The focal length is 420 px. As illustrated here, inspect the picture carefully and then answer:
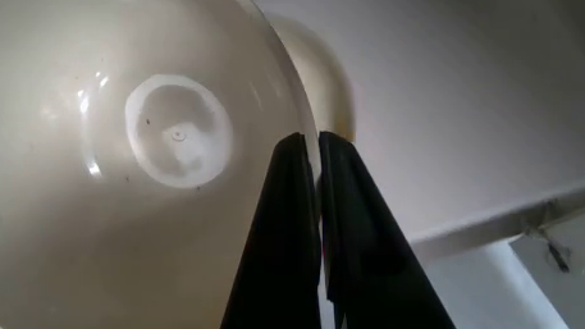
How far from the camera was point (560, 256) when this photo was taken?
32.2 centimetres

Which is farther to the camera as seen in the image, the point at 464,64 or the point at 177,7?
the point at 464,64

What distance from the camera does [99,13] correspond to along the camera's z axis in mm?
156

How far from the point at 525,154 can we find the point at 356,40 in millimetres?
101

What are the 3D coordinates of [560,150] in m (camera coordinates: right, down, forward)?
(0.116, -0.006, 0.184)

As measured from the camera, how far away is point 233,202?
0.573 feet

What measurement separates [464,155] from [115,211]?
158 mm

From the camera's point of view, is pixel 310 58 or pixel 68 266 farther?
pixel 310 58

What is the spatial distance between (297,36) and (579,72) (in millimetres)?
138

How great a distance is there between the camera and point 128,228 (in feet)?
0.589

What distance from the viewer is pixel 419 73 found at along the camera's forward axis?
0.696 feet

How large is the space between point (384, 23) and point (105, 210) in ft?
0.550

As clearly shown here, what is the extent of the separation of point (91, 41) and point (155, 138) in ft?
0.154

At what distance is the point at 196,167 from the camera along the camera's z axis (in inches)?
7.24

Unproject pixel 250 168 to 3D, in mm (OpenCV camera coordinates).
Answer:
(-17, 1, 172)

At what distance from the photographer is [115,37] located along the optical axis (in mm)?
165

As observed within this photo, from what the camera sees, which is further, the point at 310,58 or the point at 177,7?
the point at 310,58

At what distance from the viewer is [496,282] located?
1.685ft

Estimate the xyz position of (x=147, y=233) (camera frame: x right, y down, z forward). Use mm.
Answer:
(-62, 29, 179)

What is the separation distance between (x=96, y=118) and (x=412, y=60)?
154 mm

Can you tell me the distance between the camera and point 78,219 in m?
0.174
